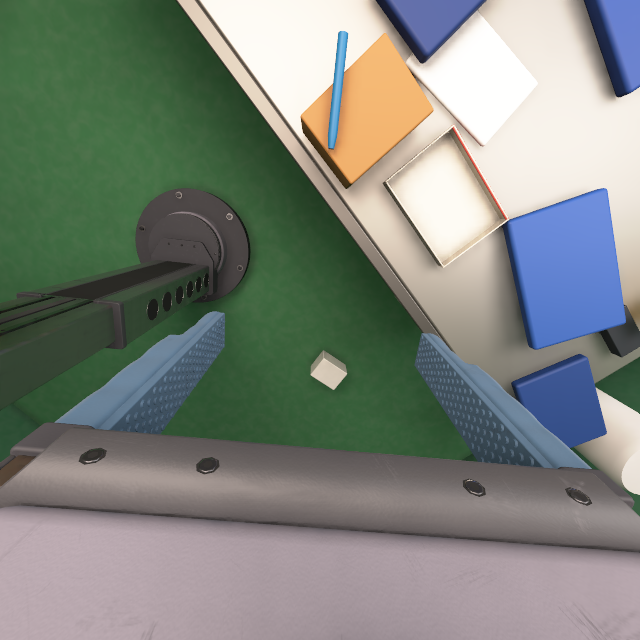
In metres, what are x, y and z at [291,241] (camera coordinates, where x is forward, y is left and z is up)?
(1.381, 0.126, 0.347)

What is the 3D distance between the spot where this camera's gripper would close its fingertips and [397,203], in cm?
53.4

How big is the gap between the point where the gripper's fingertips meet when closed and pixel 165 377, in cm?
10.6

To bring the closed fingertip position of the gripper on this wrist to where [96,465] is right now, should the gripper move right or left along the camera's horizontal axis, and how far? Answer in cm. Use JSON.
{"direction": "left", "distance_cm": 4.7}

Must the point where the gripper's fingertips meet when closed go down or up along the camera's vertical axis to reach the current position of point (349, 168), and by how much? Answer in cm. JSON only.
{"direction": "up", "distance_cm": 27.9}

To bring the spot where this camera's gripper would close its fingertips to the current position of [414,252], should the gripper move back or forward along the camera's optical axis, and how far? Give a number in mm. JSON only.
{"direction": "forward", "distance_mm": 484}

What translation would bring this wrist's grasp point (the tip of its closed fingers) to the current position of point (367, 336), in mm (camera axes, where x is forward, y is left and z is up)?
(1314, -230, -67)

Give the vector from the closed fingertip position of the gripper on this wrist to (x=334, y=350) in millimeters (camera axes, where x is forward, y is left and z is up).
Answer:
(1334, -70, -137)

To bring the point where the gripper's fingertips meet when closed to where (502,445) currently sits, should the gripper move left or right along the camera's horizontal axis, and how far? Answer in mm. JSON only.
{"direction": "right", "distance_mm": 65}

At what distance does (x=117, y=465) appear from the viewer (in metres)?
0.064

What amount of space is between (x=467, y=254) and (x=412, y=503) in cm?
72.7

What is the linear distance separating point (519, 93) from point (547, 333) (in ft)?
1.604

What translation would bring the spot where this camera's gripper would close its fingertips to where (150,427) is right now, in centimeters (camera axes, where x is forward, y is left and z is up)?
(-9.3, 6.4, -2.6)

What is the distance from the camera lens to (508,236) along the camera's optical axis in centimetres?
66.0

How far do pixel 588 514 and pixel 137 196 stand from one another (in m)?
1.601

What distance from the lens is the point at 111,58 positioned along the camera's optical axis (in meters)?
1.171

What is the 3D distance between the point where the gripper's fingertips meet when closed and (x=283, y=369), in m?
1.395

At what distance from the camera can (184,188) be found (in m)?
1.268

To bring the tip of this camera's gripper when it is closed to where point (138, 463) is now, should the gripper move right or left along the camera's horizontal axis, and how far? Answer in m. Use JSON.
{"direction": "left", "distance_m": 0.040}

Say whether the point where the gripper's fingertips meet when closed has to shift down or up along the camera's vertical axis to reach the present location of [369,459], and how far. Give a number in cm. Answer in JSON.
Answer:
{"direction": "down", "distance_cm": 2.0}
